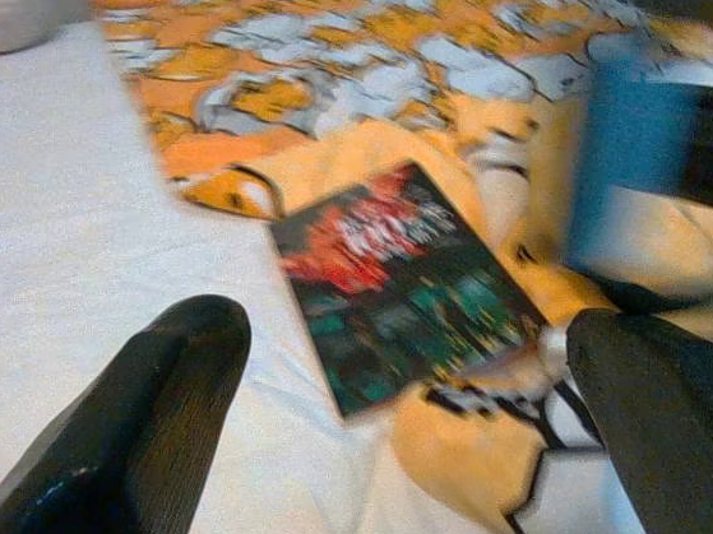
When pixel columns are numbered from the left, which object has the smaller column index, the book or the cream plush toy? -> The cream plush toy.
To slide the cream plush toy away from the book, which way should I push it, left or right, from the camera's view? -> Left.
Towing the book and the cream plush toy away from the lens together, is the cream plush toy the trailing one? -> No.
